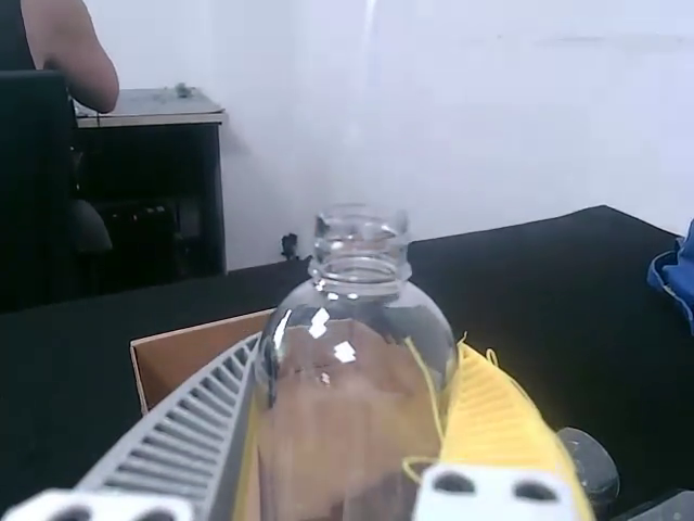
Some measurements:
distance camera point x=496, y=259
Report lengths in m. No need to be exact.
0.55 metres.
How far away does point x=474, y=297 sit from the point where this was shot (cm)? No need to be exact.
Point x=474, y=297 sits about 48 centimetres away.
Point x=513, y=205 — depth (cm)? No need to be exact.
Roughly 84 centimetres from the viewpoint.
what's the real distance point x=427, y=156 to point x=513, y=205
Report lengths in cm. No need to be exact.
That's roughly 25 centimetres.
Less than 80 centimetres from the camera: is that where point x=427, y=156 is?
No
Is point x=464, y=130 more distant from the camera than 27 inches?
Yes
